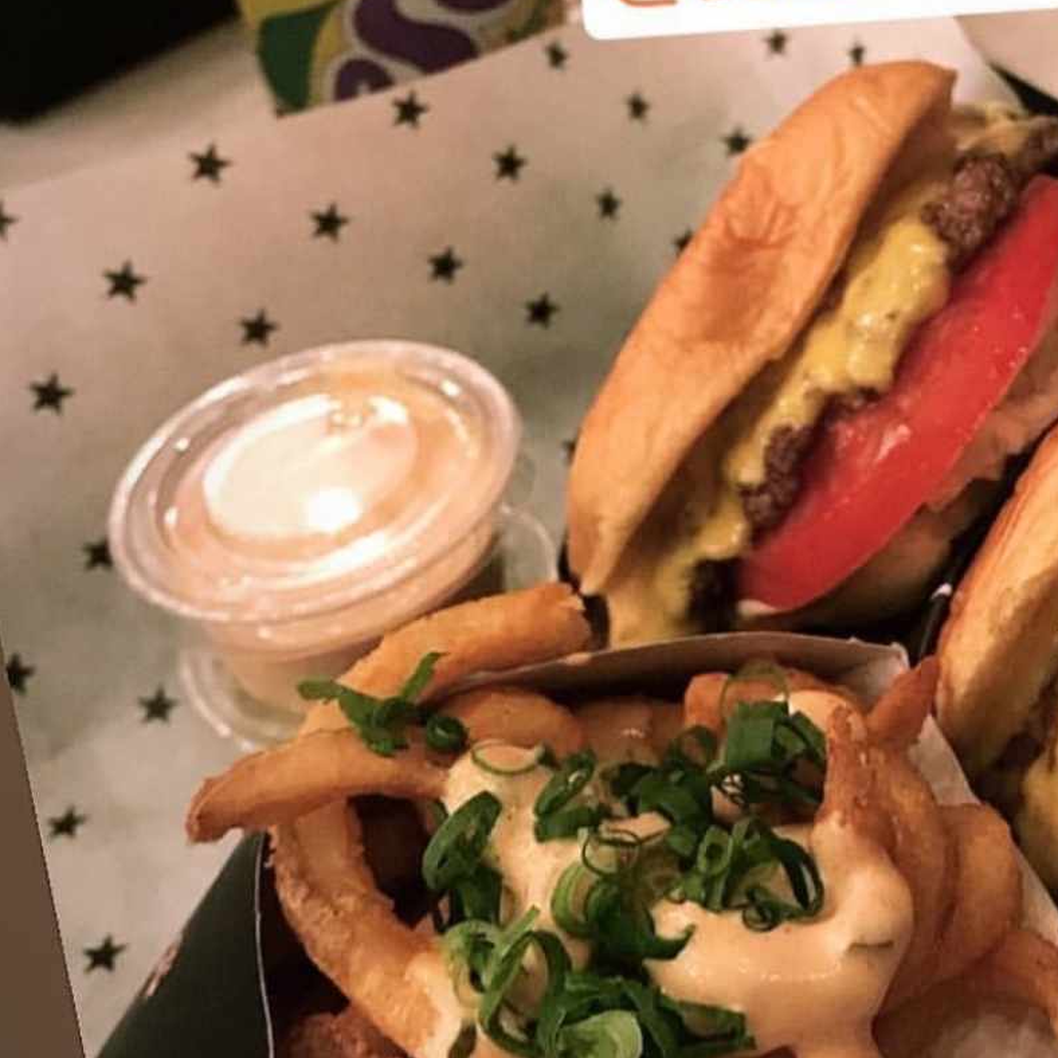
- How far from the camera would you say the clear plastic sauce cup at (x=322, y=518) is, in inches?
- 17.2 in.
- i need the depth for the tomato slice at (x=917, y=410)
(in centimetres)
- 40.2 cm.
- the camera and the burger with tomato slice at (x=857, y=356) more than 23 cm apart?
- Yes.
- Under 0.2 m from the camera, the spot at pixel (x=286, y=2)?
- No.
